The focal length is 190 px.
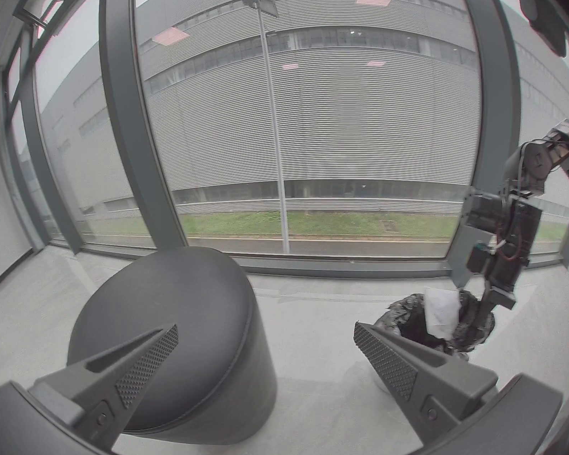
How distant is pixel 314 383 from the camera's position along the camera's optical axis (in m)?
0.448

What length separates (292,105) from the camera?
1.954 feet

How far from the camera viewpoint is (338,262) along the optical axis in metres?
0.862

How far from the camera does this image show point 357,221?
0.780 metres

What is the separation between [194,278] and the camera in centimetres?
25.4

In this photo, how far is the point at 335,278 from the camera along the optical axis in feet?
2.741

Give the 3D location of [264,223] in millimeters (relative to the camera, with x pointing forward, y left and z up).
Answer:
(852, 94, 18)

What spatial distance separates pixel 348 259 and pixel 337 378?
1.752ft

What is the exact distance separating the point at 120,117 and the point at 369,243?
47.76 inches

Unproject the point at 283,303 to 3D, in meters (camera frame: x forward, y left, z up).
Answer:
(0.732, -0.001, -0.314)

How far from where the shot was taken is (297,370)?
488mm

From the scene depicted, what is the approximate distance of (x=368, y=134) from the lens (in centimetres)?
60.7

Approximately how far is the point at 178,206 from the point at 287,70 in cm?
79.6

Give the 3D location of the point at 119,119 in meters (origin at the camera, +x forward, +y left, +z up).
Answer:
(0.504, 0.646, 0.447)

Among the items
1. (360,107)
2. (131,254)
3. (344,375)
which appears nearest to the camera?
(344,375)

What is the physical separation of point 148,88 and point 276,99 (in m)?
0.603

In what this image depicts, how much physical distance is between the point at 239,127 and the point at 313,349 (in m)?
0.850

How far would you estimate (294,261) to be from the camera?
2.921 ft

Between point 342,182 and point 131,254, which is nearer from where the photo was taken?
point 342,182

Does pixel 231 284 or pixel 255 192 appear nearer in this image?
pixel 231 284

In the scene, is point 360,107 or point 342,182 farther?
point 342,182

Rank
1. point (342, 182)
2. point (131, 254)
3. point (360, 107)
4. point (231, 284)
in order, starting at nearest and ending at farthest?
point (231, 284)
point (360, 107)
point (342, 182)
point (131, 254)

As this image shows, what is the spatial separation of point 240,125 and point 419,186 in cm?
75.3
